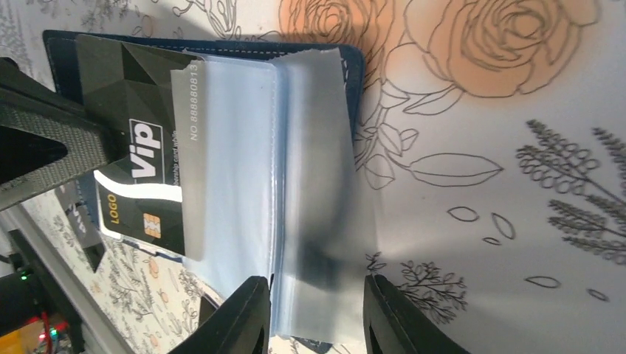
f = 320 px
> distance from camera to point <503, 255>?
7.3 centimeters.
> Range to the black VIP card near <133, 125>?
12.4 centimeters or so.
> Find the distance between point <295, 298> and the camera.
It's about 10.4 centimeters away.
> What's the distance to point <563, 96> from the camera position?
6.0 centimeters, roughly.
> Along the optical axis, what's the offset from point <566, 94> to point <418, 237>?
Depth difference is 2.5 centimeters.
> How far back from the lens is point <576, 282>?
6.5 centimeters from the camera.
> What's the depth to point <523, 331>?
Roughly 7.4 centimeters.
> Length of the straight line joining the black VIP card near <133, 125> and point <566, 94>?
Looks like 13.5 centimeters.
